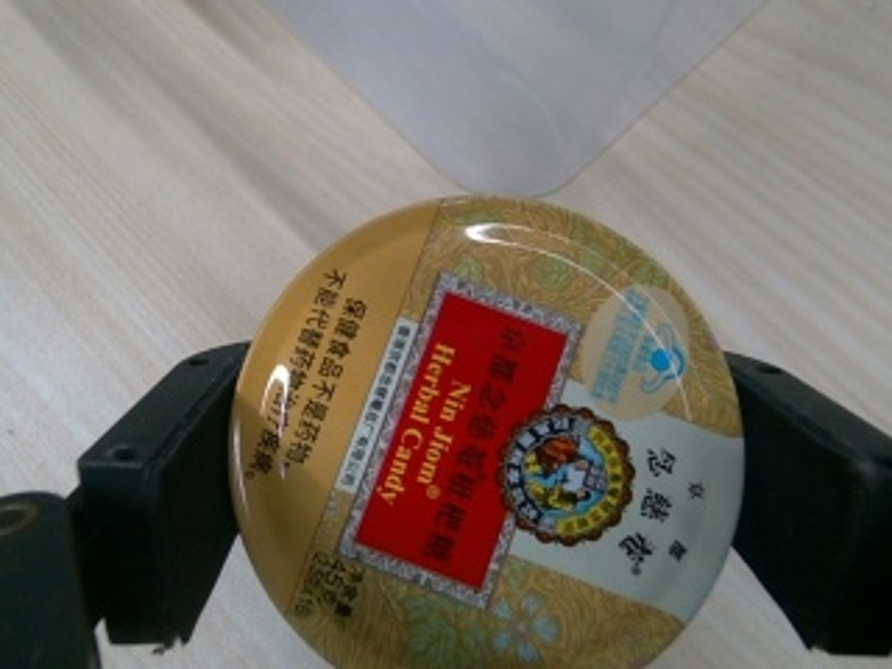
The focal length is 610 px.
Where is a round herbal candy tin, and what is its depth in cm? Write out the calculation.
Location: (489, 466)
Opposite edges: (232, 432), (740, 432)
Span in pixels = 740 - 232 = 508 px
True span: about 6.0 cm
Depth = focal length * true span / span in pixels = 610 * 6.0 / 508 = 7.2 cm
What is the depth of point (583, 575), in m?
0.069
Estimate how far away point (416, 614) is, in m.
0.069
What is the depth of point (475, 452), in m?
0.071
